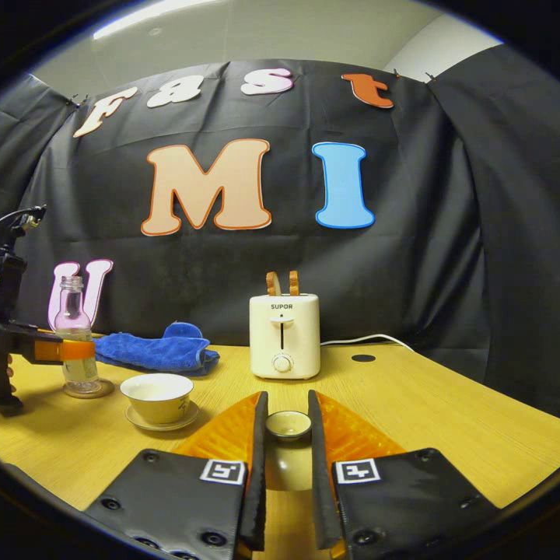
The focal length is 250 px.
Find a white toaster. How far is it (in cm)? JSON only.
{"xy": [285, 333], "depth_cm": 43.1}
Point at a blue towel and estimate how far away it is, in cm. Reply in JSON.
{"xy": [174, 355], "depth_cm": 44.6}
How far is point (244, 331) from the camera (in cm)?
72.3
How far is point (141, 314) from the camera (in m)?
0.692
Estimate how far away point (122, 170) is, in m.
0.638
